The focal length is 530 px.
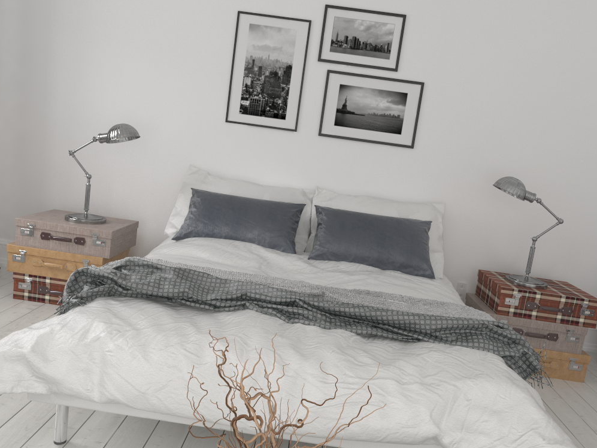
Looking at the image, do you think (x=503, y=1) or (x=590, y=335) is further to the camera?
(x=590, y=335)

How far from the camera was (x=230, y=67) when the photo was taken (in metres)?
3.98

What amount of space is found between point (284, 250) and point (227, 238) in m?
0.38

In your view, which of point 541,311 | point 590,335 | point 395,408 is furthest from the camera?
point 590,335

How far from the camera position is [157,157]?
13.4 ft

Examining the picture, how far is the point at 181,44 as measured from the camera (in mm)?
3970

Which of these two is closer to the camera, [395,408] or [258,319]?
[395,408]

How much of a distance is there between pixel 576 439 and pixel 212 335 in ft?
6.46

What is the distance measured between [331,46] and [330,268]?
1.69m

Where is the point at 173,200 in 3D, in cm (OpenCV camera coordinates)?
(-97, -18, 413)

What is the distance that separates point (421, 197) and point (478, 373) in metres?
2.22

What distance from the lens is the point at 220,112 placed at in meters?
4.03

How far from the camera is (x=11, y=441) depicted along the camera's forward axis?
2.04 metres

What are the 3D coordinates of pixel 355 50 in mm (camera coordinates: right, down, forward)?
(418, -1280, 3912)

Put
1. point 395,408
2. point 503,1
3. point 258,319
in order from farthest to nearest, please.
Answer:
point 503,1
point 258,319
point 395,408

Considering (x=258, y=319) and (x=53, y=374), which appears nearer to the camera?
(x=53, y=374)

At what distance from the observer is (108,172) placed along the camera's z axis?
13.5 ft

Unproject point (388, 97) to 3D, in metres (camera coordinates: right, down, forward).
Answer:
(0.67, -0.94, 3.95)

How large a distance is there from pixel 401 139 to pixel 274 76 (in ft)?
3.48

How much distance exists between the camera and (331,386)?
185 cm

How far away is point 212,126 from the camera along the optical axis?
4.04 meters

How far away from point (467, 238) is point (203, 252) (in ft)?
6.74

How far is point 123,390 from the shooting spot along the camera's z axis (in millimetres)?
1834
